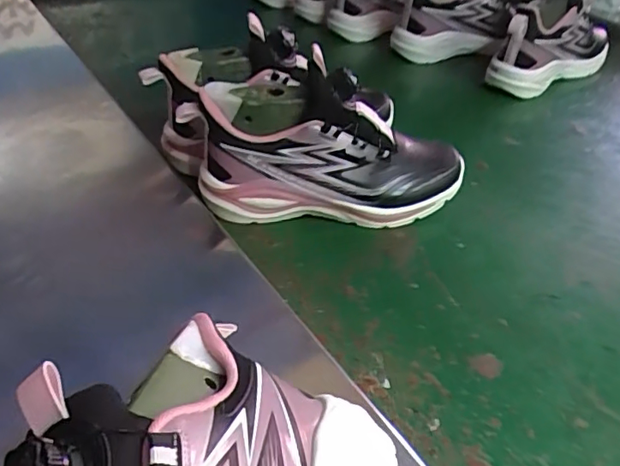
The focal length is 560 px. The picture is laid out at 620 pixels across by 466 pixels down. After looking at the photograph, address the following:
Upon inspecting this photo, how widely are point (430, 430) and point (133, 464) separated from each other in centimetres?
24.5

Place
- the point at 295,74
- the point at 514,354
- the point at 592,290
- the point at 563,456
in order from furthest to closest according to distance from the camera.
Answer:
the point at 295,74, the point at 592,290, the point at 514,354, the point at 563,456

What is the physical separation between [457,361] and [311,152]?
0.212 m

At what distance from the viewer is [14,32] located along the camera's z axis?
3.487ft

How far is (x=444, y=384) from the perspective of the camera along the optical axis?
1.327 ft

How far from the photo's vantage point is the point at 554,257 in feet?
1.664

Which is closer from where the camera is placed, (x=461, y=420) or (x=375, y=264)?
(x=461, y=420)

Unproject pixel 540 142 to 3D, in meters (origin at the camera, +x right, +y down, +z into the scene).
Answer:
(0.271, -0.106, 0.657)

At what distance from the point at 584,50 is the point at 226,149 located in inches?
20.99

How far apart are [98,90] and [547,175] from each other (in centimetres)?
54.3

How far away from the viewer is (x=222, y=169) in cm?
49.8

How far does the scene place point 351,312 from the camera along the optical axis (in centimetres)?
45.3

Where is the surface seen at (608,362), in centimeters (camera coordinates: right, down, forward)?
(22.4, 9.7, 42.0)

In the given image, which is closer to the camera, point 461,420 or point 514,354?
point 461,420

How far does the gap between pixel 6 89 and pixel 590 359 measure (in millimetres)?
929

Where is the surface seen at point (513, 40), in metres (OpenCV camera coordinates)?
(0.248, -0.235, 0.683)

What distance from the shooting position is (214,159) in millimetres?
501

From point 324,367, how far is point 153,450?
0.218m

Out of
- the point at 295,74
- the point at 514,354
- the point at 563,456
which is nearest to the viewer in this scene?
the point at 563,456

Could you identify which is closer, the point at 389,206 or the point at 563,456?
the point at 563,456

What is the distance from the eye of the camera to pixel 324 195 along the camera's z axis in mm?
515

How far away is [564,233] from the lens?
54.0 centimetres

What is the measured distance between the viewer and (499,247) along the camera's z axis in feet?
1.687
